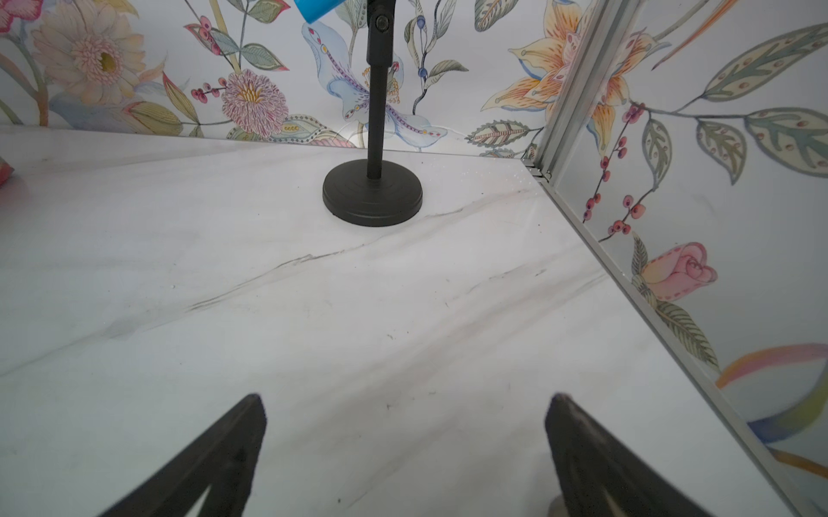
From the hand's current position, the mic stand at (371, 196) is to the left.
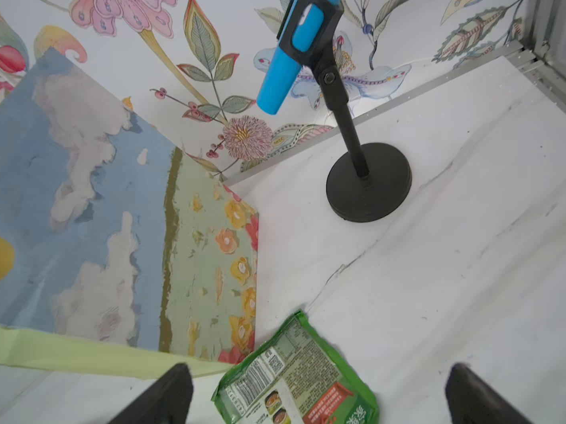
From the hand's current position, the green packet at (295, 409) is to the left.
